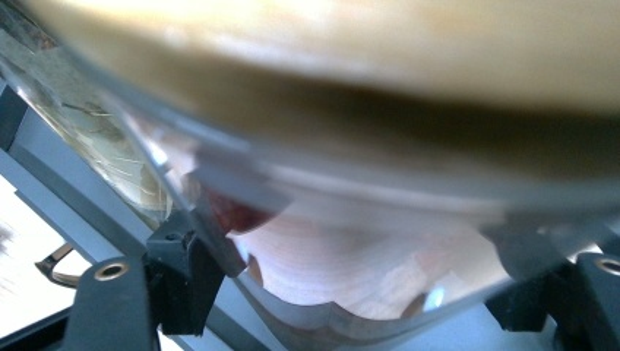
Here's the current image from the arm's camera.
How much farther from the camera is the point at (59,157) than the point at (94,237) (cm)? Use a full sentence. Answer: Measured from the camera, the point at (59,157) sits behind the point at (94,237) by 5.3 centimetres.
How far away from the viewer does the point at (120,300) sit (cm)? Use a full sentence. Answer: The point at (120,300) is at a depth of 5.7 centimetres.
From where this photo was taken, how far away is the point at (78,205) (cm)? Use a full sentence. Answer: In this image, the depth of the point at (78,205) is roughly 18.8 centimetres.
For the log: distance between the point at (44,177) and the point at (576,182) (cm)? Use a full sentence. Answer: Taking depth into account, the point at (44,177) and the point at (576,182) are 32.7 centimetres apart.
Compute the depth of the point at (576,182) in camera coordinates. I need it in cm. Use a full sentence. Answer: The point at (576,182) sits 18.9 centimetres from the camera.
Using depth, how far is the point at (120,300) from the point at (78,205) (cm)? Use a full sentence. Answer: Taking depth into account, the point at (120,300) and the point at (78,205) are 16.7 centimetres apart.
dist the point at (43,170) to the point at (94,237) (cm)? Use a full sentence. Answer: Measured point to point, the point at (43,170) and the point at (94,237) are 8.6 centimetres apart.
